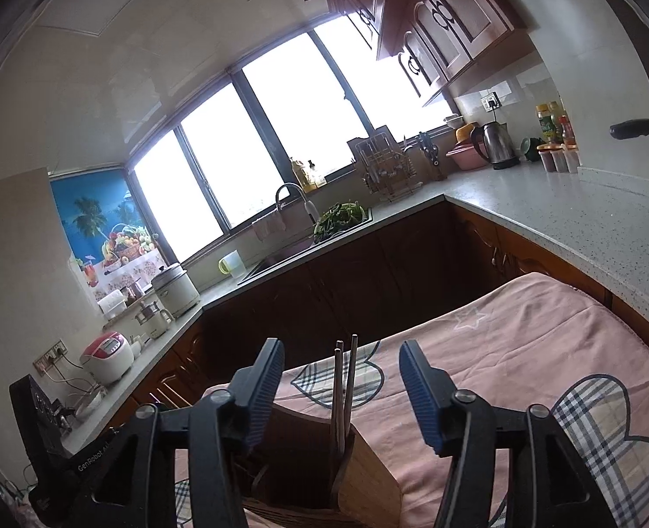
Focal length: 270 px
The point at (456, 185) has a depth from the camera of 1.080 m.
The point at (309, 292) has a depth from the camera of 1.317 m.
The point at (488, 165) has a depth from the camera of 1.178 m.
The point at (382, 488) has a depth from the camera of 0.166 m.
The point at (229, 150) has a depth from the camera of 1.880 m.
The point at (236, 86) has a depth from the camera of 1.664 m.
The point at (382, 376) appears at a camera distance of 0.384 m.
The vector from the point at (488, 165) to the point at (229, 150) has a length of 1.796 m.
